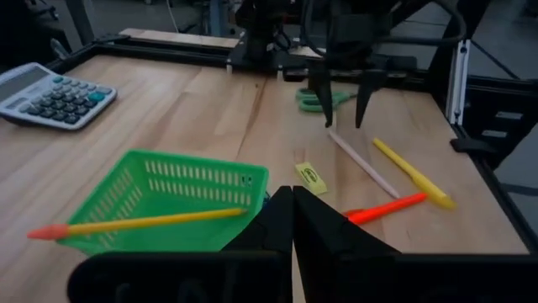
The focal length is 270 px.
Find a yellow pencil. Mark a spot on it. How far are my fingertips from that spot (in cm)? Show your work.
Where the fingertips would meet: at (295, 201), depth ≈ 11.0 cm
Yellow pencil: at (438, 196), depth ≈ 31.9 cm
Ahead = object depth − fingertip depth = 31.9 − 11.0 = 20.9 cm
Right of the fingertips ≈ 18.8 cm
Down from the fingertips ≈ 3.1 cm
Straight-line distance = √(ahead² + right² + down²) = √(20.9² + 18.8² + 3.1²) = 28.3 cm
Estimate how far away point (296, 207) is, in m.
0.09
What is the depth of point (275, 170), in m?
0.35
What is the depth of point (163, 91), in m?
0.49
